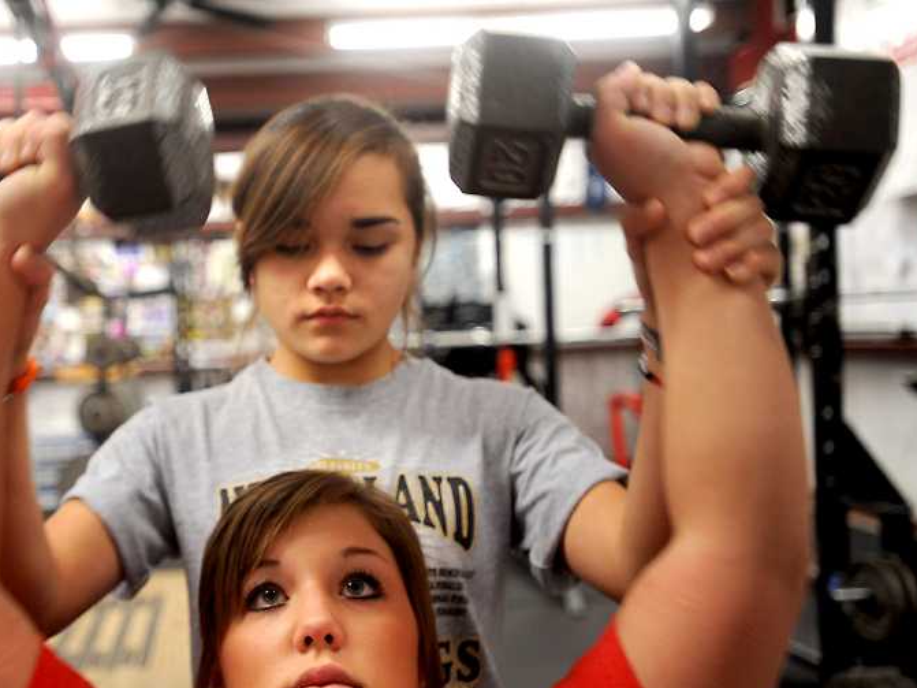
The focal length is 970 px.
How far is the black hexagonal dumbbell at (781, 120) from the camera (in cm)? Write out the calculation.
Edges: (446, 106), (898, 140)
Physical size ≈ 27.7 cm
Size in pixels = √((898 - 446)² + (140 - 106)²) = 453 px
Distance from the camera = focal length · physical size / size in pixels = 970 · 27.7 / 453 = 59.3 cm
